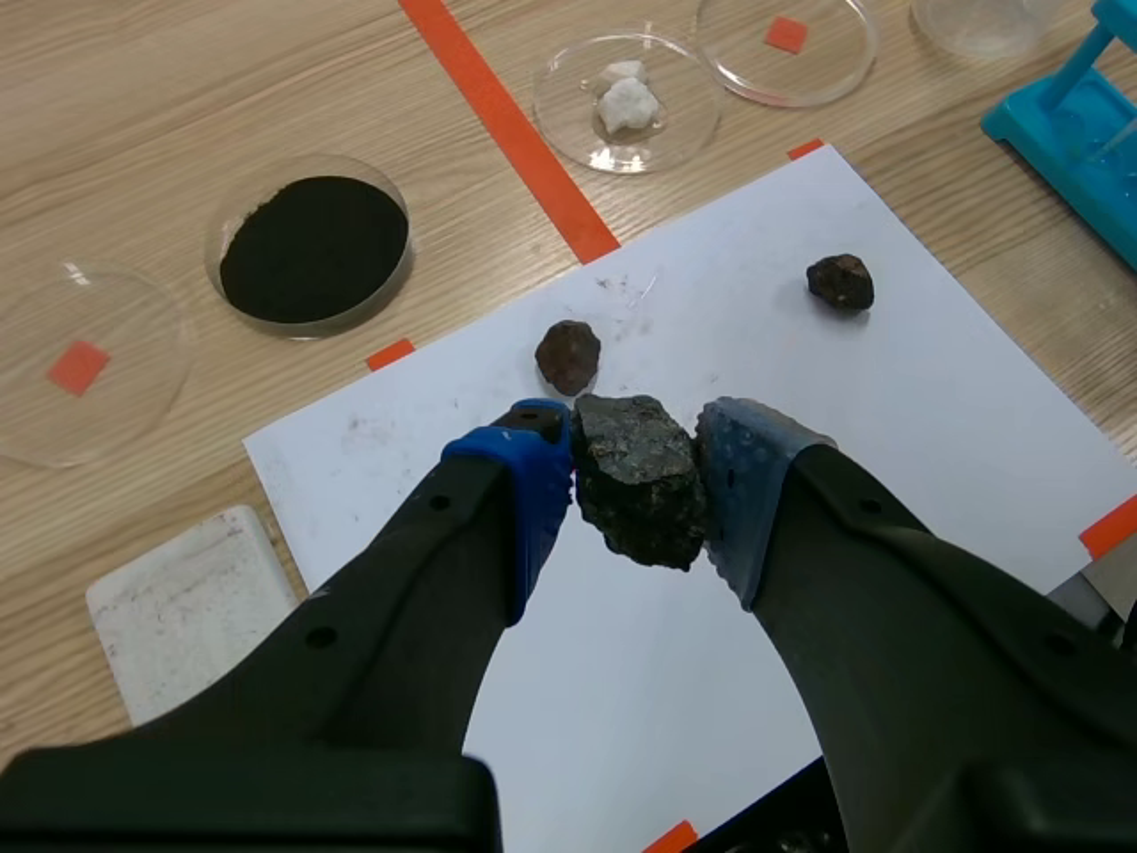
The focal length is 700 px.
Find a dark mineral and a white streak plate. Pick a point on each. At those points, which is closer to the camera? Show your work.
Dark mineral: at (640, 500), depth ≈ 13.0 cm
White streak plate: at (187, 613), depth ≈ 23.6 cm
Comparison: 13.0 < 23.6
Closer: dark mineral
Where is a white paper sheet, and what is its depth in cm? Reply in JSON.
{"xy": [889, 462], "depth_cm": 27.1}
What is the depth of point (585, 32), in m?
0.35
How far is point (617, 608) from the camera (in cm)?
25.1
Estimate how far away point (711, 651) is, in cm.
24.5
